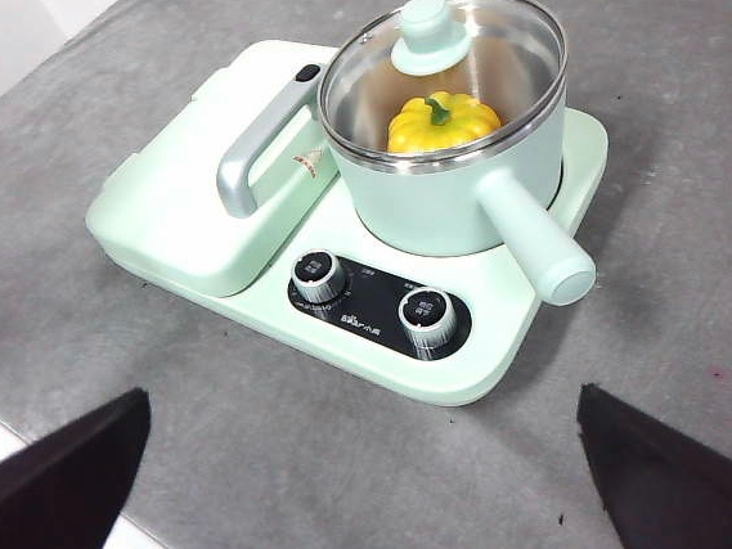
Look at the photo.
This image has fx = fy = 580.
### distance from camera to the yellow pumpkin at (441, 121)? Report lengths in cm. Just the number.
39.1

### Taking the surface at (462, 40) as the reference, how far behind it is the surface at (681, 97) in depth? Report lengths in cm. Just the number.
16.6

### I'm trying to tell which is farther from the camera, the surface at (95, 88) or the steamer at (449, 180).
surface at (95, 88)

